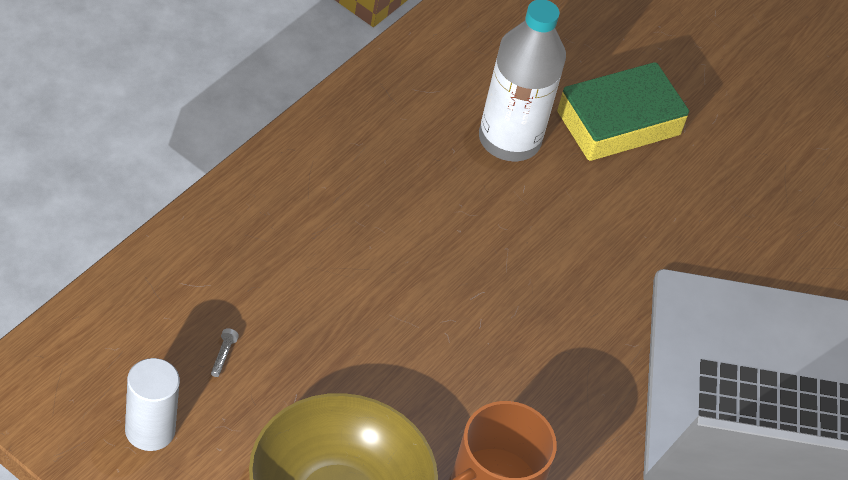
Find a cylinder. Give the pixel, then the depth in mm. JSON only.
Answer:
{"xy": [151, 404], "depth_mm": 1791}

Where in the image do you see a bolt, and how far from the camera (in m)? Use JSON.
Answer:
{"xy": [224, 349], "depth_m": 1.913}

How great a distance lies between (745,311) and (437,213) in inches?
12.18

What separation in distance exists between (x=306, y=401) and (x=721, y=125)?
1.907 feet

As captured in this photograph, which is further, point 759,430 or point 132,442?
point 132,442

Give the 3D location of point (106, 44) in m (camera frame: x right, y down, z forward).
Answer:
(-0.463, -0.285, 3.095)

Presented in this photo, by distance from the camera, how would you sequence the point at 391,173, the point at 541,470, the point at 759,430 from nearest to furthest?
the point at 759,430 < the point at 541,470 < the point at 391,173

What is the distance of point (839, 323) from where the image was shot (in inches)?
79.79

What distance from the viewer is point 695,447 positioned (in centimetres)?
175.2

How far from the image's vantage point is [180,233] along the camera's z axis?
2.00 metres

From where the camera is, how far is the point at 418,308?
6.510ft

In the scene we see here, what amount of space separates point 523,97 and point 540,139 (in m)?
0.08

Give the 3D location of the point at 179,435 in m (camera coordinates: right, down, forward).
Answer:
(-0.215, 0.172, 1.866)

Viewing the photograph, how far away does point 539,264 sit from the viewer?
6.677ft

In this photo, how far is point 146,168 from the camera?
2.97 m

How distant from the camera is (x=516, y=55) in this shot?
2.00 meters

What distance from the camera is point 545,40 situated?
6.542 feet

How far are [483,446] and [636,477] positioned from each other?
0.464 feet

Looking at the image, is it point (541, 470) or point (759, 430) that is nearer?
point (759, 430)
